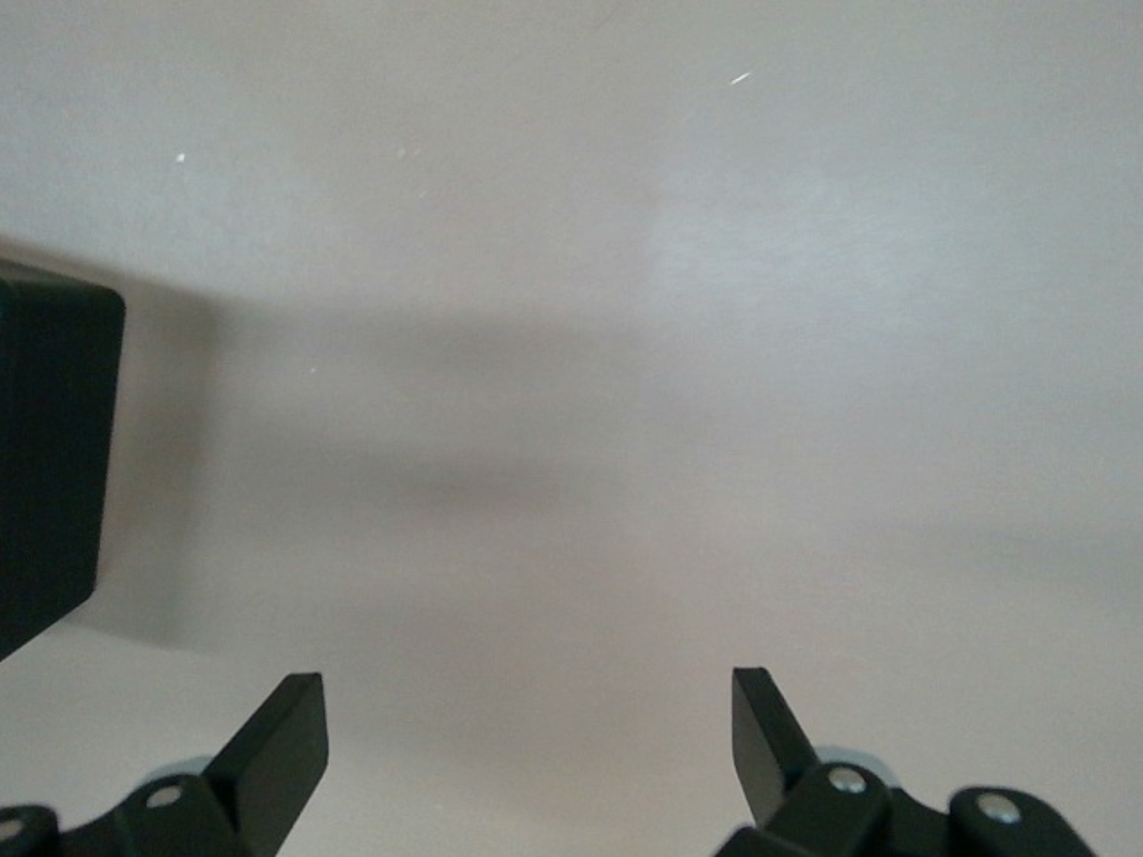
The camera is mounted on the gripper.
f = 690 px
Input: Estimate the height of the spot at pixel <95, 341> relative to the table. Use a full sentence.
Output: Relative to the table, the height of the spot at pixel <95, 341> is 2.8 cm.
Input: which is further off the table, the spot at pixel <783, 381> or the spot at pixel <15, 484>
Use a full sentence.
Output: The one that's higher is the spot at pixel <15, 484>.
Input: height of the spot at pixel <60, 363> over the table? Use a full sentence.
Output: Relative to the table, the height of the spot at pixel <60, 363> is 6.0 cm.
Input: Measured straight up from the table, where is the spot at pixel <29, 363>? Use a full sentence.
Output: Relative to the table, the height of the spot at pixel <29, 363> is 8.5 cm.
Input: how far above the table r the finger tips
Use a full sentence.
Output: The fingertips are 27.1 cm off the table.
